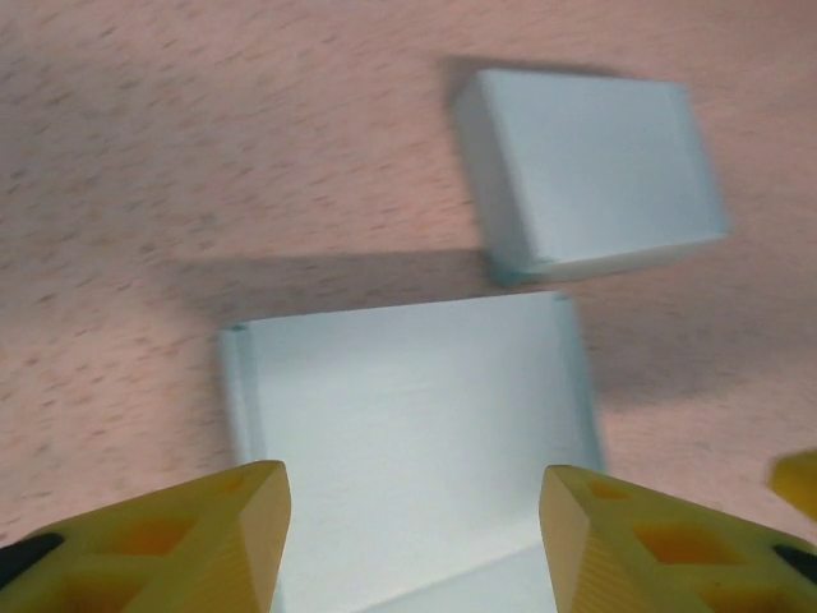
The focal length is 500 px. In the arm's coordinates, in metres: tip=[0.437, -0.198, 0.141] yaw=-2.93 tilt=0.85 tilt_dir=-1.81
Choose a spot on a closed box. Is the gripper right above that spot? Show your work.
Closed box: at (587, 171)
Going straight down, the gripper lands at: (304, 468)
Error right in the picture ≈ 0.137 m
Error up in the picture ≈ 0.143 m
Picture right, in the arm's axes = (cos(yaw), sin(yaw)) = (cos(-2.93), sin(-2.93)) = (-0.978, -0.210)
Picture up, in the arm's axes = (-sin(yaw), cos(yaw)) = (0.210, -0.978)
Move = error right · picture right + error up · picture up = 0.137 · (-0.978, -0.210) + 0.143 · (0.210, -0.978) = (-0.104, -0.169) m
Target = tip + move = (0.437, -0.198) + (-0.104, -0.169) = (0.333, -0.367) m
Distance to move = √((-0.104)² + (-0.169)²) = 0.198 m
Lined up (within 0.02 m)? 0.198 ≥ 0.02, so no
